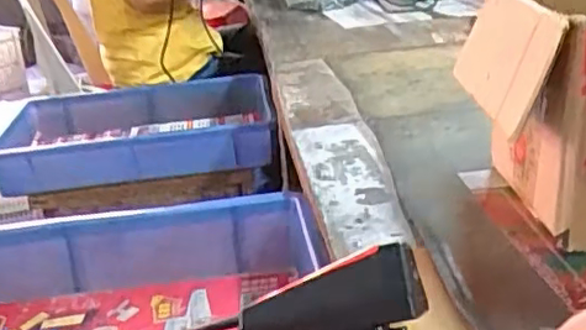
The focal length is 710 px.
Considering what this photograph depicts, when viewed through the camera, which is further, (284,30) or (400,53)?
(284,30)

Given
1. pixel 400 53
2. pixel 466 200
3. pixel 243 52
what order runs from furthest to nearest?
pixel 243 52
pixel 400 53
pixel 466 200

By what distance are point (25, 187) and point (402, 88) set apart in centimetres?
59.1

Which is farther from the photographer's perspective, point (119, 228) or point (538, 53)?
point (119, 228)

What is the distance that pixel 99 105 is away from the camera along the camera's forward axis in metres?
1.314

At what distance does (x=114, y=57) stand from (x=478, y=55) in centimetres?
115.5

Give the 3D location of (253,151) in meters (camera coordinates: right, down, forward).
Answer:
(-0.059, -0.020, 1.068)

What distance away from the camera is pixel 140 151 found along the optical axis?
1056mm

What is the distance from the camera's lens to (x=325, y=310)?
0.267m

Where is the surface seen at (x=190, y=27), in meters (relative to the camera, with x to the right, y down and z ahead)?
(-0.215, -0.288, 1.504)

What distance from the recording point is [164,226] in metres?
0.660

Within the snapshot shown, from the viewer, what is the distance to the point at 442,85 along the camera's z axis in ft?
2.717

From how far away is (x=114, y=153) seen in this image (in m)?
1.059

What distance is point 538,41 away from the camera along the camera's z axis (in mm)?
432

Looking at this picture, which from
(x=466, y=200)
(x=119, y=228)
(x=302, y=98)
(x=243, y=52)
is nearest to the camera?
(x=466, y=200)

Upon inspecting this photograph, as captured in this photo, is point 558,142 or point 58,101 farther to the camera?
point 58,101

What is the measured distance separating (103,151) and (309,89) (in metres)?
0.366

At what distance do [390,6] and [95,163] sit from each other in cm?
66.3

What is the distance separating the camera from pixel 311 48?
108.2 cm

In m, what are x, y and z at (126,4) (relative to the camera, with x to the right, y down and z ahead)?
(-0.332, -0.320, 1.429)

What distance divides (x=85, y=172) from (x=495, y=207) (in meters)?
0.713

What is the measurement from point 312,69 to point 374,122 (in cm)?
25.1

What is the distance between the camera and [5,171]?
1.054 m
